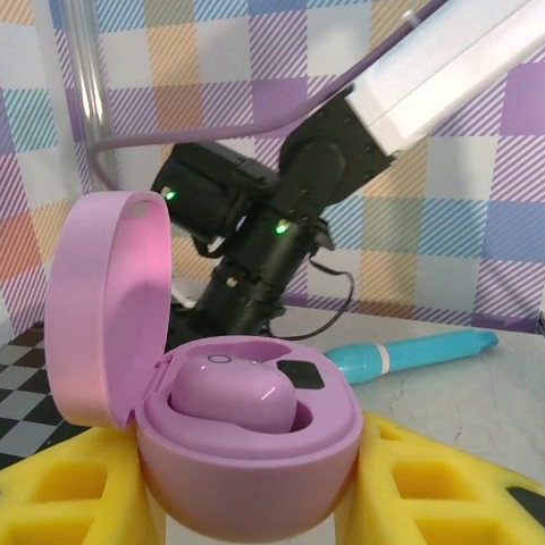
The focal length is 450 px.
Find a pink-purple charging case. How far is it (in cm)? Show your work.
Pixel: (234, 483)
Endpoints: (56, 253), (327, 515)
Apparent size = √((327 - 56)² + (515 - 253)²) = 377 px
Physical size ≈ 5.5 cm
Distance from the camera = focal length × physical size / apparent size = 450 × 5.5 / 377 = 6.6 cm
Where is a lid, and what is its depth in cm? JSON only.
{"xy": [90, 368], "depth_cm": 5.9}
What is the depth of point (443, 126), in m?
0.62
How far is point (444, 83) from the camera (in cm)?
26.4
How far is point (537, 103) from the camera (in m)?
0.57
